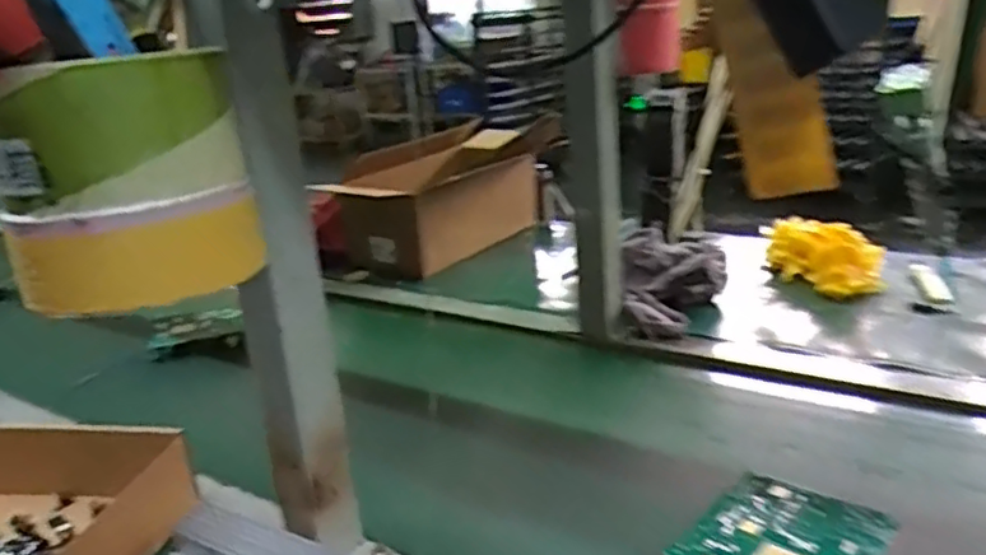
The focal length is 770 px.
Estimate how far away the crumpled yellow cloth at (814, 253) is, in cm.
101.9
